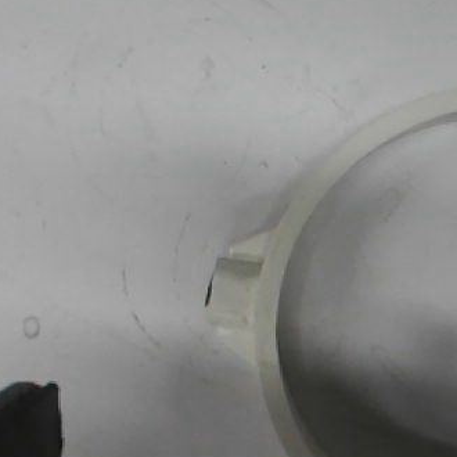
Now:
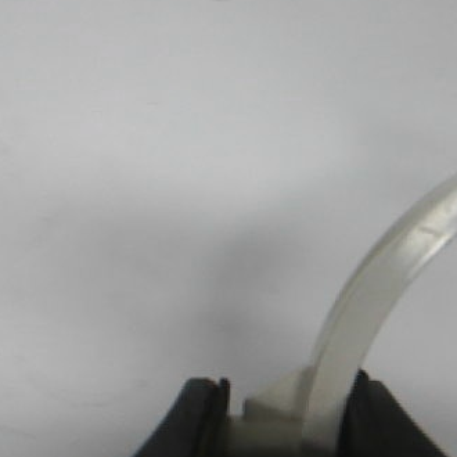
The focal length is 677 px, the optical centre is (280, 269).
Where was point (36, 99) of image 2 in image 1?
[401, 46]
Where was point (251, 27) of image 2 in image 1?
out of view
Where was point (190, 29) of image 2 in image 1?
out of view
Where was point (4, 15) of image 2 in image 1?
out of view
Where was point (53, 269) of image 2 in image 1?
[418, 242]
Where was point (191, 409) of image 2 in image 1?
on the gripper
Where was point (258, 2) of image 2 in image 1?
out of view
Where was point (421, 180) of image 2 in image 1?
out of view
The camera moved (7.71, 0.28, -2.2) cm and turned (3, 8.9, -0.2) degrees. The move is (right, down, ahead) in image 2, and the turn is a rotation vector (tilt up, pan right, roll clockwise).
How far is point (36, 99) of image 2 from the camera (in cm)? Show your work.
Same point in image 1: (401, 46)
Lens distortion: small
Without the rotation = (401, 46) rotated by (-3, -8.9, 0.2) degrees = (294, 88)
Shift in x = 294 − 36 = 258 px
Pixels from centre = 294 − 280 = 14 px
Depth = (focal length × move right − pixels from centre × move ahead) / shift = (677 × 7.71 − 14 × (-2.2)) / 258 = (5219.67 − (-30.8)) / 258 = 5250.47 / 258 = 20.4 cm
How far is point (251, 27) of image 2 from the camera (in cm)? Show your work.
Same point in image 1: out of view, so can't triangulate
Estimated depth ≈ 21.5 cm
